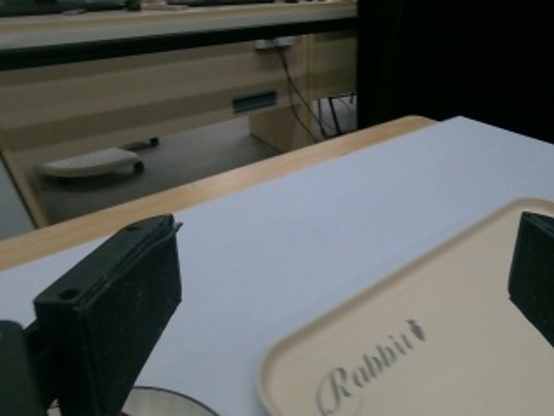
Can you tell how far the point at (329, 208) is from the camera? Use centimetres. About 42.7 centimetres
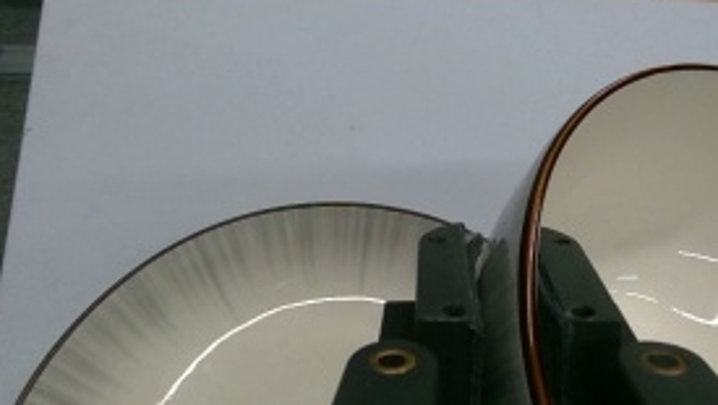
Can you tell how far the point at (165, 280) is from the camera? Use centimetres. About 18.6 centimetres
